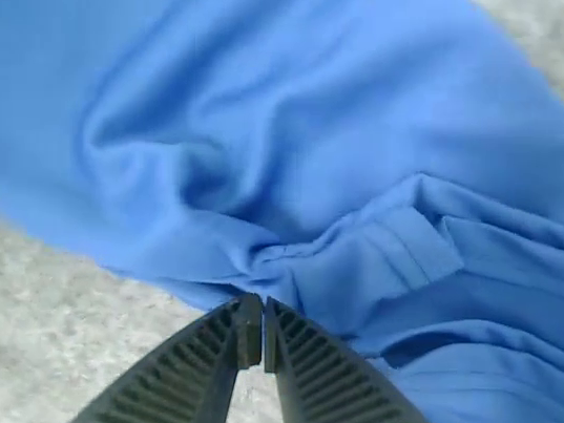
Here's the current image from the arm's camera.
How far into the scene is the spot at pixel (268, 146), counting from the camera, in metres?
0.146 m
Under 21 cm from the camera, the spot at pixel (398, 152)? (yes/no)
yes
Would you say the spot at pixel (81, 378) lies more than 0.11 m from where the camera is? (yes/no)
yes
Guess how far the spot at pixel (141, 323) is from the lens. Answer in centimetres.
16.8 cm
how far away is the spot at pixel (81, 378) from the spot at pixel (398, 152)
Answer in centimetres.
13.5 cm
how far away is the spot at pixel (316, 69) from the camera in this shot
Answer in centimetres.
14.4 cm
